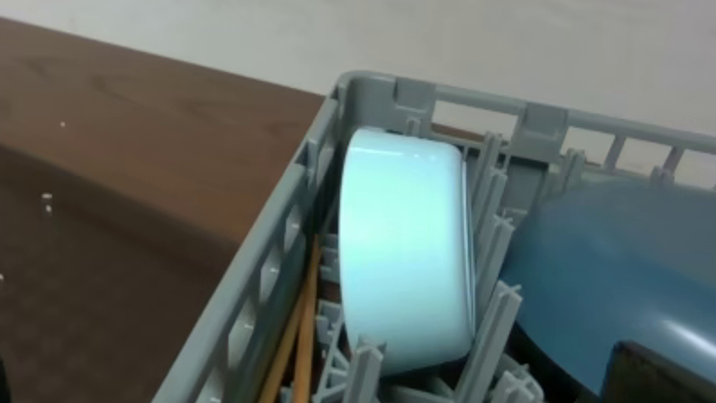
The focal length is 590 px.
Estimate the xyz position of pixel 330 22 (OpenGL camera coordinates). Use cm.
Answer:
(-3.0, 18.8, -60.6)

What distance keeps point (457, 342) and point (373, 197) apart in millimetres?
70

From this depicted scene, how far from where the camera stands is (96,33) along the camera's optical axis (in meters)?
0.689

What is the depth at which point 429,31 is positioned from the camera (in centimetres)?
58.5

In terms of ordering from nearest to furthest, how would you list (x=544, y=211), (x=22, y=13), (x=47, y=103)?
1. (x=544, y=211)
2. (x=47, y=103)
3. (x=22, y=13)

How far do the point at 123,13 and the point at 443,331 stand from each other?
594mm

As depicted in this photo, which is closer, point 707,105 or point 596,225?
point 596,225

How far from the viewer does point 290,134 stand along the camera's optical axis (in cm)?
55.5

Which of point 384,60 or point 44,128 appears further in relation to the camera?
point 384,60

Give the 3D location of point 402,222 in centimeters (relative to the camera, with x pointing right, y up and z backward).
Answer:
(1.7, -0.8, -24.3)

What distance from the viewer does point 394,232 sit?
0.241m

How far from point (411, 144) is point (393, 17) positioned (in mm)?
354

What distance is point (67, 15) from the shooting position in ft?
2.258

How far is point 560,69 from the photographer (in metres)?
0.569

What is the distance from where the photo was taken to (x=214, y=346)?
0.191 metres

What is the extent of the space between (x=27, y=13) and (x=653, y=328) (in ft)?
2.514

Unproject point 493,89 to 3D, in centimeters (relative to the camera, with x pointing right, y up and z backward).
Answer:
(13.4, 11.3, -59.4)

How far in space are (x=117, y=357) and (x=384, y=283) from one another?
15.5 cm

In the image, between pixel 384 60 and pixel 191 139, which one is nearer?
pixel 191 139

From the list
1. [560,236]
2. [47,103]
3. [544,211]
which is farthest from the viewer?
[47,103]

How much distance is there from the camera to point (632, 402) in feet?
0.286

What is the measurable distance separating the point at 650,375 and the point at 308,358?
22.1 centimetres

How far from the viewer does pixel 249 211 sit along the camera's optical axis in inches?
17.13
